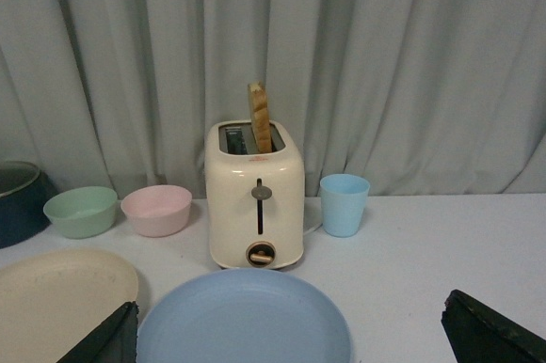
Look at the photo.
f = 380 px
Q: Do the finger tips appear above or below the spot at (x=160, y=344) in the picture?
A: above
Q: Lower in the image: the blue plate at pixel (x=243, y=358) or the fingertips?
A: the blue plate at pixel (x=243, y=358)
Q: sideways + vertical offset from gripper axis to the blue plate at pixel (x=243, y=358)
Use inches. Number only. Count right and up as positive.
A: (-0.4, -10.1)
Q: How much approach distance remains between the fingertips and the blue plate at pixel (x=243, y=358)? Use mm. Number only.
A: 194
